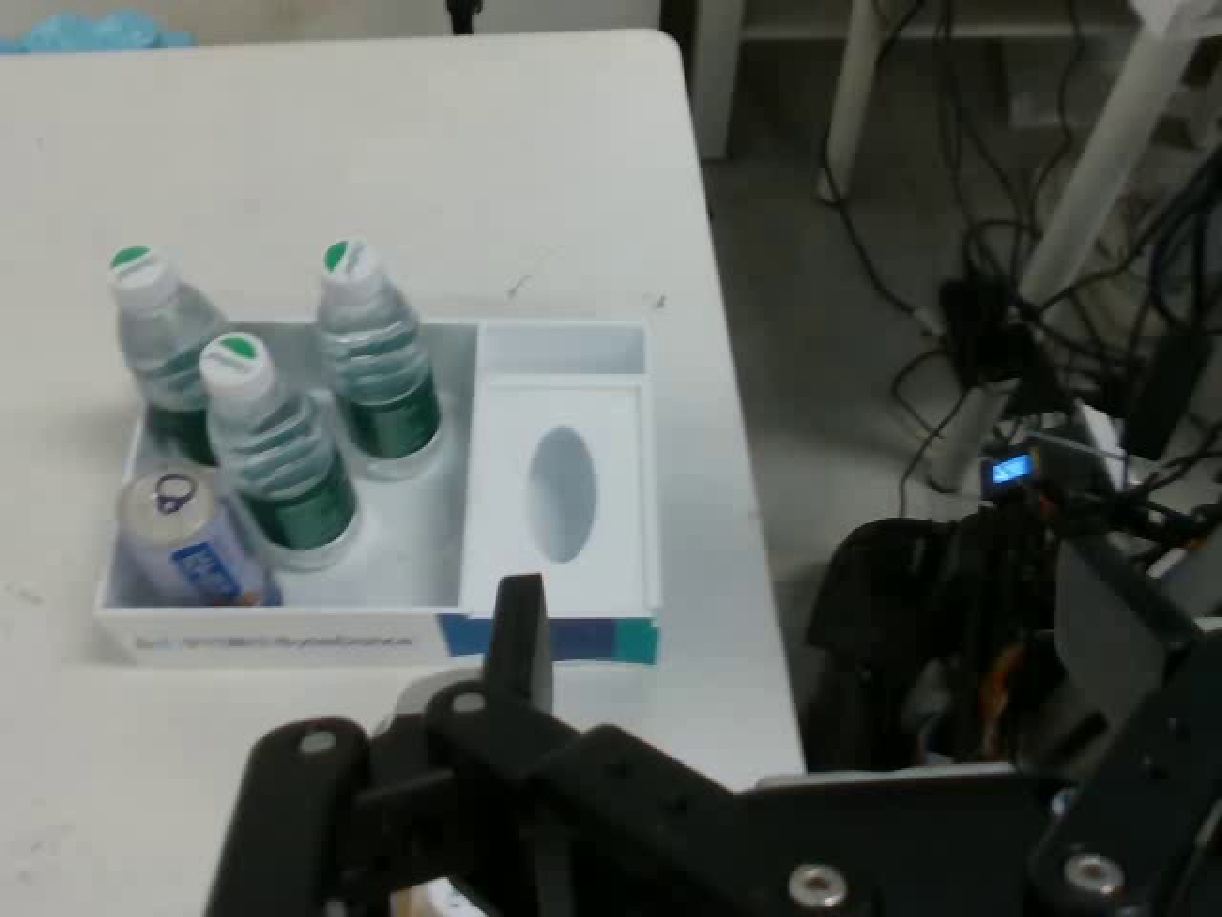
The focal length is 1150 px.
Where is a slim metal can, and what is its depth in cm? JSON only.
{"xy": [184, 539], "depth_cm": 57.3}
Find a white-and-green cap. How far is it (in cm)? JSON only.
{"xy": [235, 363], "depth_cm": 55.5}
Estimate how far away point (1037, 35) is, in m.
2.16
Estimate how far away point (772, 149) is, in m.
2.05
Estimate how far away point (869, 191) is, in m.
2.00
